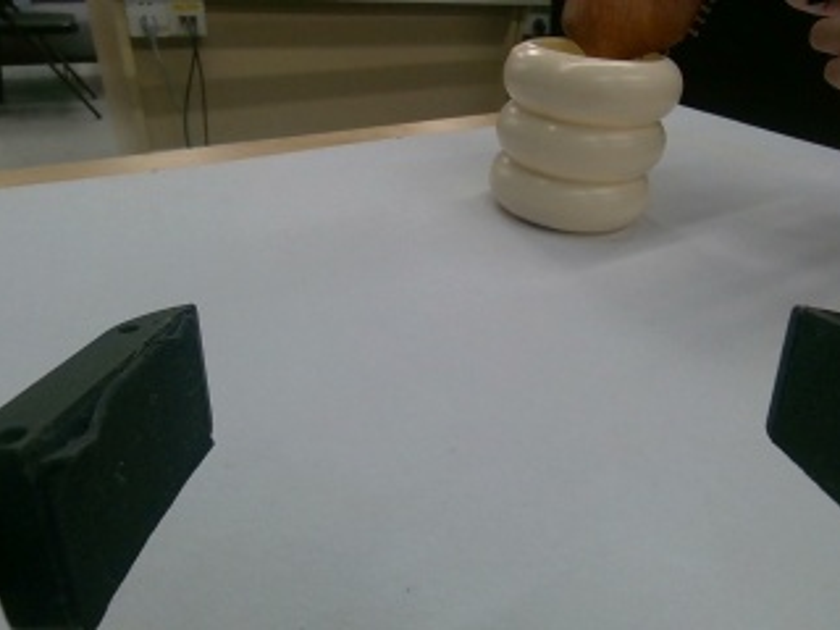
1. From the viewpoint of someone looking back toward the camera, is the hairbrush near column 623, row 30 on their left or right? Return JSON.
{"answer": "left"}
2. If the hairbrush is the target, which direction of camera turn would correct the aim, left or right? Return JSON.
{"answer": "right"}
